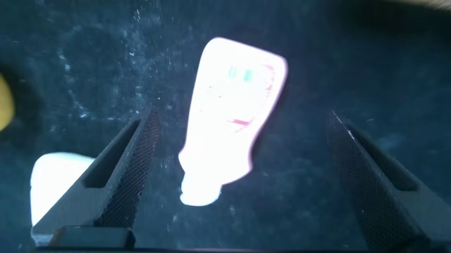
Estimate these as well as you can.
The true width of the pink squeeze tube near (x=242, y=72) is 5cm.
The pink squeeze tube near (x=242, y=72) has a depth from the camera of 14cm.
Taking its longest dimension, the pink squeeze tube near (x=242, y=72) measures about 12cm.
